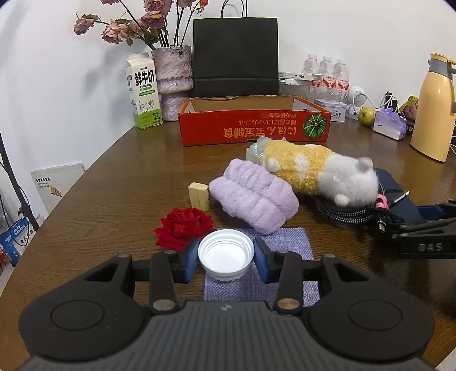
Suppose the robot's fingers can barely span the lilac fluffy towel @ 250,193. Would they span the black paper bag @ 235,52?

No.

Someone mistakenly called the bigger of these two the smaller one. Which did they call smaller, the lilac fluffy towel @ 250,193 or the black paper bag @ 235,52?

The black paper bag.

